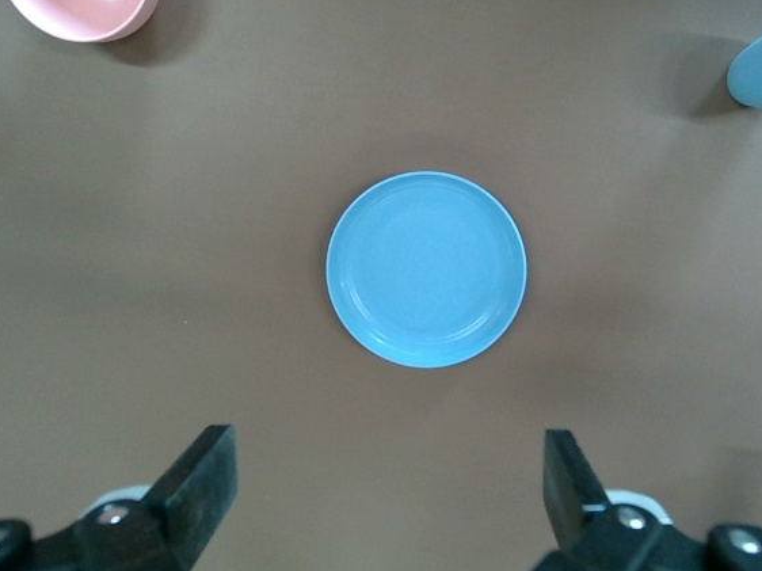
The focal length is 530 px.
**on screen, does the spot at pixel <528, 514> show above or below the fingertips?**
below

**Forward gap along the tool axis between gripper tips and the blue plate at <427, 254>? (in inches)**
14.9 inches

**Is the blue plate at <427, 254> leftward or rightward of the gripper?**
right

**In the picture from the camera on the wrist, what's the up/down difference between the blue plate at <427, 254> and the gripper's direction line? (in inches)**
up: 0.5 inches

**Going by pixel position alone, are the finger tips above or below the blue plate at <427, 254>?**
below

